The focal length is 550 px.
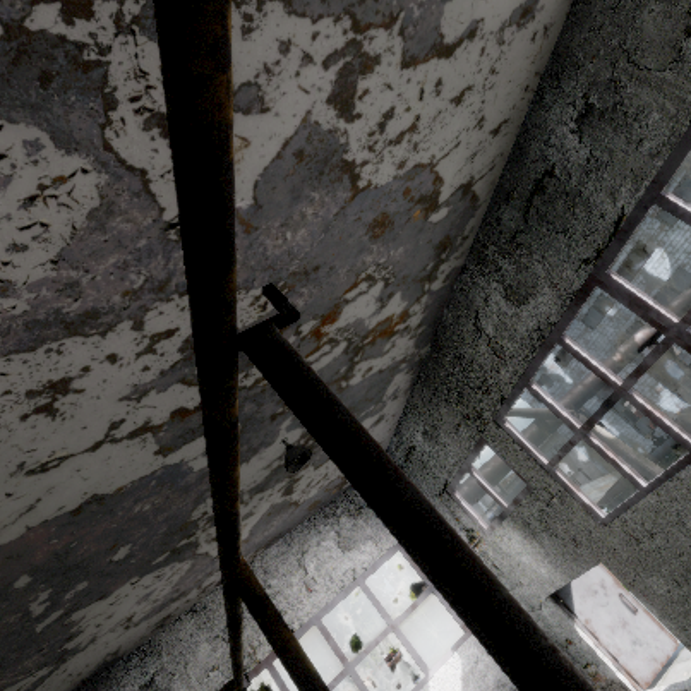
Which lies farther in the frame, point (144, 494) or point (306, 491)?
point (306, 491)

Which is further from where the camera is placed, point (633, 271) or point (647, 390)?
point (633, 271)

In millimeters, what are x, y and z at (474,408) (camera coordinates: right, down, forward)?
(2502, 1187, 10952)

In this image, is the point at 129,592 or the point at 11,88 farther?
the point at 129,592

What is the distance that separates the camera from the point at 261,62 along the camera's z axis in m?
3.87

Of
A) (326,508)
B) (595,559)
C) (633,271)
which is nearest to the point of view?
(595,559)

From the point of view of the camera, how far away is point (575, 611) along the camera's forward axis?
11.9 m

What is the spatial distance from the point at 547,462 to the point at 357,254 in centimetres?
584

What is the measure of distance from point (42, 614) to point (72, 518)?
2335 mm

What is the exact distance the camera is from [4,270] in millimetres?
3714

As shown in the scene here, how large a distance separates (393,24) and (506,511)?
10.0 metres

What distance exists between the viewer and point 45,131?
10.6 feet

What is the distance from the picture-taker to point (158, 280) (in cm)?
477

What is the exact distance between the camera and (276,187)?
492 centimetres

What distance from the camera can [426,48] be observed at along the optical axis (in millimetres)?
4915

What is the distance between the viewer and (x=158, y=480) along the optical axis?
24.4 feet

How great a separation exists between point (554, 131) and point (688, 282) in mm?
49126

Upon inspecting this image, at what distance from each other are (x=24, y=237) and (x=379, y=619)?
1821 cm

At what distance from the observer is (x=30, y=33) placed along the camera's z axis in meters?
2.80

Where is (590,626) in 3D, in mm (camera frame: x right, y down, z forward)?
(4963, 5640, 11802)

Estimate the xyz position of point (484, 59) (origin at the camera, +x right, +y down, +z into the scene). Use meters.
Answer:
(1.47, -3.06, 5.62)

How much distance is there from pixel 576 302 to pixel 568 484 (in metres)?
3.69

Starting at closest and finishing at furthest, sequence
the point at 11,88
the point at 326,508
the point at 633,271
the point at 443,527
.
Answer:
the point at 443,527
the point at 11,88
the point at 326,508
the point at 633,271
